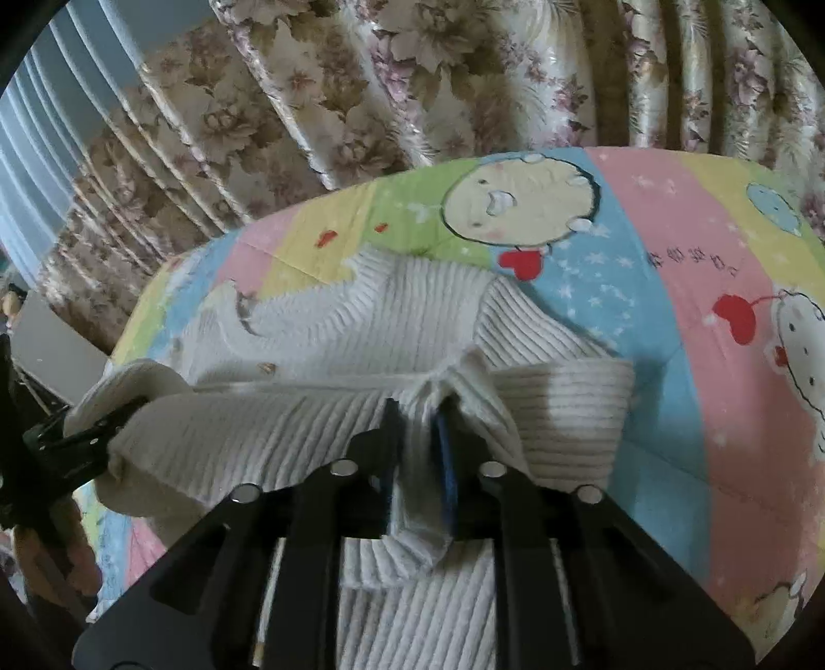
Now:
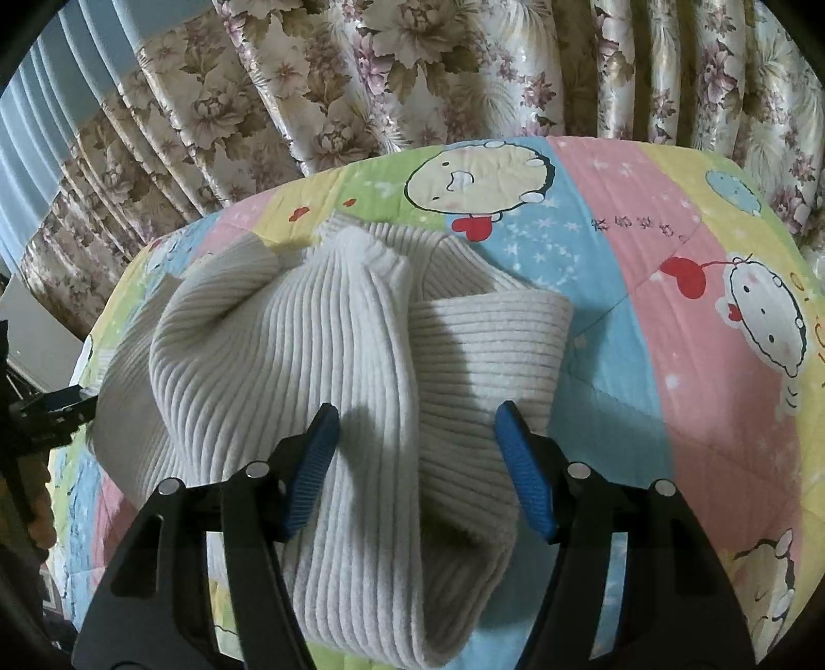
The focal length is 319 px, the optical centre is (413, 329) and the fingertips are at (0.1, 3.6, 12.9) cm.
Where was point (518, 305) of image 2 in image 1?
[584, 377]
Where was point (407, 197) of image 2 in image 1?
[444, 223]
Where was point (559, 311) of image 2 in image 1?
[623, 380]
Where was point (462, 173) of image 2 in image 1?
[502, 194]
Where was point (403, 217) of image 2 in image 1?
[443, 248]
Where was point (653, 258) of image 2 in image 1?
[705, 298]
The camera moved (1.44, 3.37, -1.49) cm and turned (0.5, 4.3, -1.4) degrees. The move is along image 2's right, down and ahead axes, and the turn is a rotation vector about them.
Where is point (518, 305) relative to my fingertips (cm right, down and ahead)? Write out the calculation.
Match in image 1: (584, 377)
Lens distortion: too large to triangulate
Depth ≈ 13.7 cm
Right of the camera ≈ 4.7 cm
Down from the camera ≈ -1.1 cm
From the fingertips = (right, down, depth) - fingertips = (4.7, -1.1, 13.7) - (0.1, 3.6, 12.9) = (4.6, -4.7, 0.8) cm
Between the fingers? no
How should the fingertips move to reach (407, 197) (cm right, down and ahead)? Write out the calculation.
Match in image 1: (444, 223)
Lens distortion: too large to triangulate
Depth ≈ 27.1 cm
Right of the camera ≈ -0.5 cm
Down from the camera ≈ -11.9 cm
From the fingertips = (right, down, depth) - fingertips = (-0.5, -11.9, 27.1) - (0.1, 3.6, 12.9) = (-0.6, -15.5, 14.2) cm
Between the fingers? no
